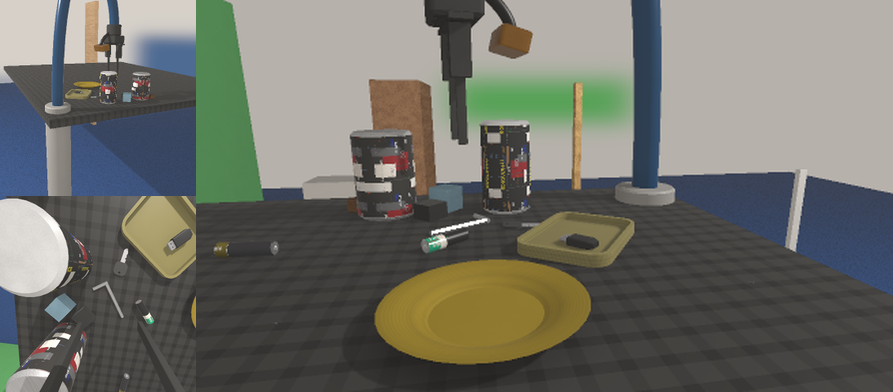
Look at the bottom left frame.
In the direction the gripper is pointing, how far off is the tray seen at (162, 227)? Approx. 9.8 centimetres.
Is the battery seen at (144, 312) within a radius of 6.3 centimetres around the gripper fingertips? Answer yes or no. no
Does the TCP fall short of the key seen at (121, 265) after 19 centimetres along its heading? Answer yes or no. no
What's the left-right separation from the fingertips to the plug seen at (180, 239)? Approximately 11.3 centimetres to the right.
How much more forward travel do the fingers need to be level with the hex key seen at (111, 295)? Roughly 9.6 centimetres ahead of the tips.
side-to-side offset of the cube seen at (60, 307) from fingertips Approximately 8.3 centimetres to the left.
